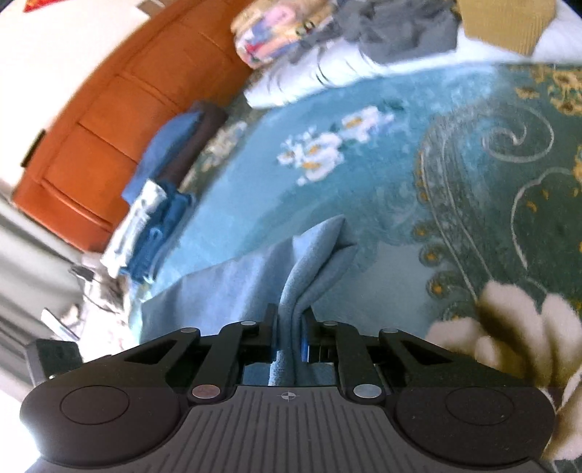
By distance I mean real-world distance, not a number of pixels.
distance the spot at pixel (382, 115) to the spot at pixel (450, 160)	145 millimeters
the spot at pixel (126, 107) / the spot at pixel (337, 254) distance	1128 millimeters
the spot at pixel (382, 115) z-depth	319 millimeters
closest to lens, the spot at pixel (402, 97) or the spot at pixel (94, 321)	The spot at pixel (402, 97)
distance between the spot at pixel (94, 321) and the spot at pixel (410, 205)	845 millimeters
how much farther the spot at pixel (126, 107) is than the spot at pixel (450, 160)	636 millimeters
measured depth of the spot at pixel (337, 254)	154 millimeters
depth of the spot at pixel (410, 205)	226 millimeters
